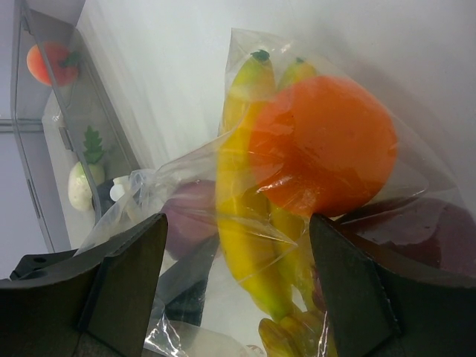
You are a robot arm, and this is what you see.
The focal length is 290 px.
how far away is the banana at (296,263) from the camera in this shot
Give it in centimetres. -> It's about 15.3 centimetres away.
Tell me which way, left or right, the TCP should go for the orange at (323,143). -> Easy: right.
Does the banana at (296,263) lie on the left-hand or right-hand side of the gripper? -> That's right.
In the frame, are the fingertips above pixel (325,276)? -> Yes.
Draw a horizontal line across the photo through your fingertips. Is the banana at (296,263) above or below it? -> In the photo, the banana at (296,263) is below the fingertips.
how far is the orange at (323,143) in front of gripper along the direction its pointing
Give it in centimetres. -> About 2.1 centimetres, forward only.
